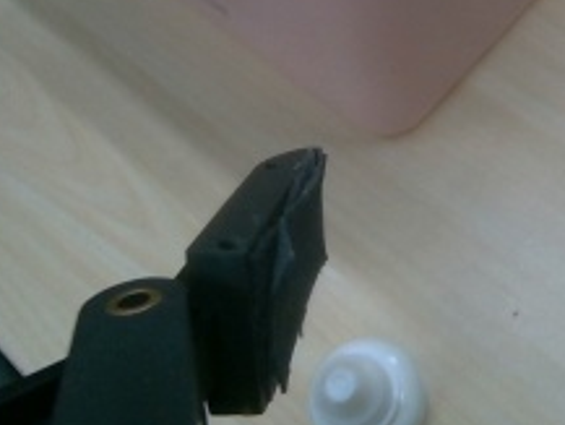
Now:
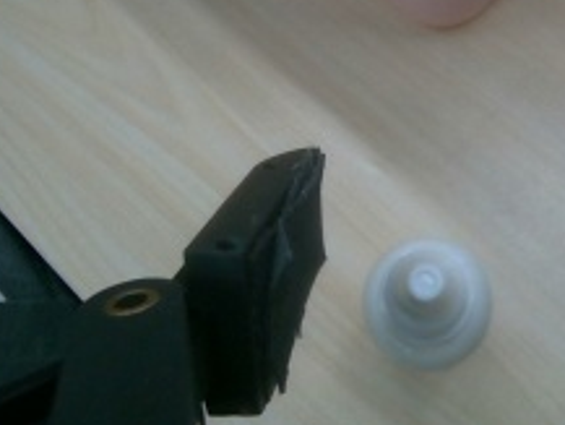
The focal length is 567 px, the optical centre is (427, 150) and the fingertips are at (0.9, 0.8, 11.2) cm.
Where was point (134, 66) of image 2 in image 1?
[112, 188]
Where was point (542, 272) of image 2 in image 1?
[486, 359]
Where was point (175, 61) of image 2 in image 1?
[149, 181]
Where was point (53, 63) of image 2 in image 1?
[39, 191]
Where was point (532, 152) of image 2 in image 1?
[475, 245]
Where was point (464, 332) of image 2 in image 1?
out of view
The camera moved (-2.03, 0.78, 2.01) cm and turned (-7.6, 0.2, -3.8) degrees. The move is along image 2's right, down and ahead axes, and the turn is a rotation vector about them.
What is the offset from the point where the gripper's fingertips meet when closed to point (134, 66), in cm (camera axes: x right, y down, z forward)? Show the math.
Same point in image 1: (112, 188)
Lens distortion: small
Corrected for the turn = (112, 188) rotated by (7.6, -0.2, 3.8) degrees = (109, 92)
Shift in y = 92 − 66 = 26 px
Pixels from centre = 92 − 150 = -58 px
Depth = (focal length × move down − pixels from centre × move ahead) ÷ shift = (567 × 0.78 − (-58) × 2.01) ÷ 26 = (442.26 − (-116.58)) ÷ 26 = 558.84 ÷ 26 = 21.5 cm
Right of the camera = (x − centre x) × depth ÷ focal length = (134 − 427) × 21.5 ÷ 567 = -11.1 cm
Down from the camera = (y − centre y) × depth ÷ focal length = (66 − 150) × 21.5 ÷ 567 = -3.2 cm
Offset = (right, down, depth) − fingertips = (-11.1, -3.2, 21.5) − (0.9, 0.8, 11.2) = (-12.0, -4.0, 10.3) cm
Between the fingers? no
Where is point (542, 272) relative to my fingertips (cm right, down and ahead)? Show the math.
Same point in image 1: (486, 359)
Lens distortion: small
Corrected for the turn = (486, 359) rotated by (7.6, -0.2, 3.8) degrees = (471, 280)
Shift in x = 471 − 542 = -71 px
Pixels from centre = 471 − 427 = 44 px
Depth = (focal length × move right − pixels from centre × move ahead) ÷ shift = (567 × (-2.03) − 44 × 2.01) ÷ (-71) = (-1151.01 − 88.44) ÷ (-71) = -1239.45 ÷ (-71) = 17.5 cm
Right of the camera = (x − centre x) × depth ÷ focal length = (542 − 427) × 17.5 ÷ 567 = 3.5 cm
Down from the camera = (y − centre y) × depth ÷ focal length = (272 − 150) × 17.5 ÷ 567 = 3.8 cm
Offset = (right, down, depth) − fingertips = (3.5, 3.8, 17.5) − (0.9, 0.8, 11.2) = (2.6, 3.0, 6.3) cm
Between the fingers? no
